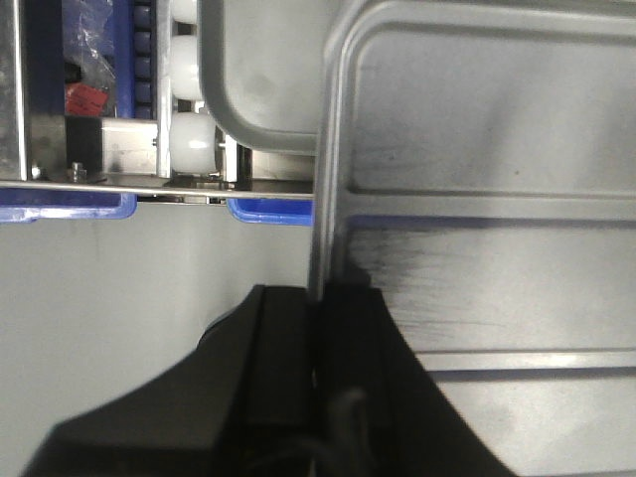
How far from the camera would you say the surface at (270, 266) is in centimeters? Depth: 107 cm.
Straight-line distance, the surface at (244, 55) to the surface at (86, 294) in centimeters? Roughly 94 cm in a straight line.
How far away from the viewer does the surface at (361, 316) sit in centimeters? Roughly 10 cm.
